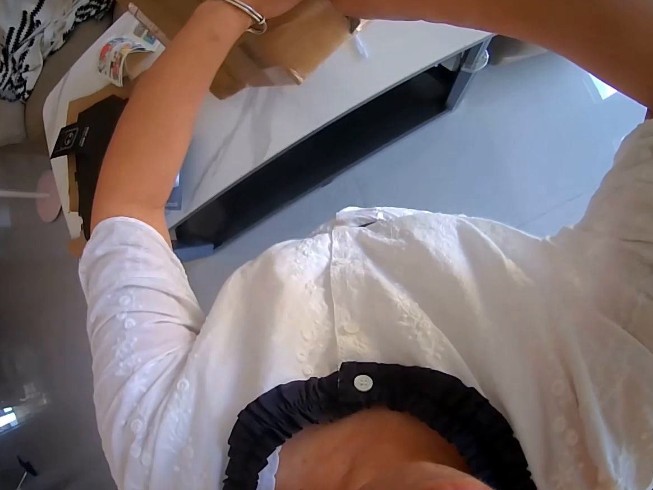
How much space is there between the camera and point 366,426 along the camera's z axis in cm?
16.5

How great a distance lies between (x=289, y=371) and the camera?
17.9 cm

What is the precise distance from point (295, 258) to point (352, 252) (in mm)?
47

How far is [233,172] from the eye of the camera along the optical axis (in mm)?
688

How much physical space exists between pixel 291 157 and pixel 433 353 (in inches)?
48.20

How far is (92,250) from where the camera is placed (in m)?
0.210

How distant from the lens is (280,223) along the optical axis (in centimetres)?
142.8

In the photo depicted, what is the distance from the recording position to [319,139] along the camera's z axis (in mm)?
1276

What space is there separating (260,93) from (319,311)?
0.578 metres

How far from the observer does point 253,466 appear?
0.438ft

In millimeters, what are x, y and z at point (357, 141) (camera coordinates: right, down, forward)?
(121, -398, 1290)

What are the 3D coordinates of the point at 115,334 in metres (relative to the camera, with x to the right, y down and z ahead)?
(-0.133, 0.059, 0.184)

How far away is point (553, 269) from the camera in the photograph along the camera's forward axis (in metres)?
0.179

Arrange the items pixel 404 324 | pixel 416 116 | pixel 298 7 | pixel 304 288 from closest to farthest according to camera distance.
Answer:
pixel 404 324 → pixel 304 288 → pixel 298 7 → pixel 416 116

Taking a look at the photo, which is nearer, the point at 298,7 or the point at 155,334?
the point at 155,334

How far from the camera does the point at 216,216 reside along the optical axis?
1.325 metres

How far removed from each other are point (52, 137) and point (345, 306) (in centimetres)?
114.8

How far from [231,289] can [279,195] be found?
1.155 metres

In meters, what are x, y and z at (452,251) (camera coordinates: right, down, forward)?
(0.090, 0.005, 0.234)

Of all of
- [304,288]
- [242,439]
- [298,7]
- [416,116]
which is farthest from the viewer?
[416,116]

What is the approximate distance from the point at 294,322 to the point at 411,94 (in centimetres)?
121.0

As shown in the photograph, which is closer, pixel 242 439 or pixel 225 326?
pixel 242 439

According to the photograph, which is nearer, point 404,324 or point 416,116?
point 404,324
